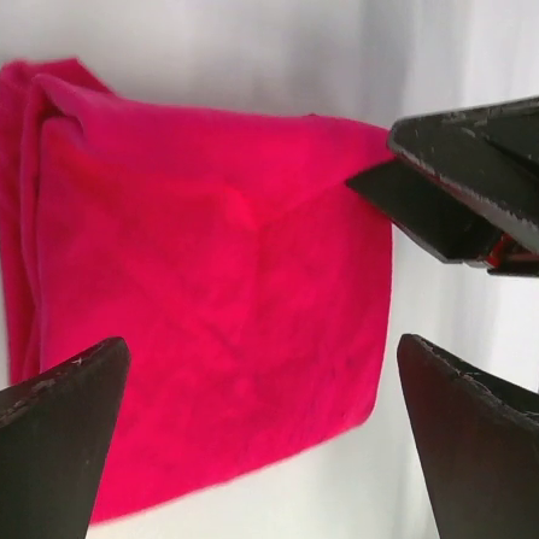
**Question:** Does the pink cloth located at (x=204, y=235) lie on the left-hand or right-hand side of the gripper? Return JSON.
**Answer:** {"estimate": "left"}

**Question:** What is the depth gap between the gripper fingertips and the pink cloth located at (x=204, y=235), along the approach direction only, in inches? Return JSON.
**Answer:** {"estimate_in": 3.0}

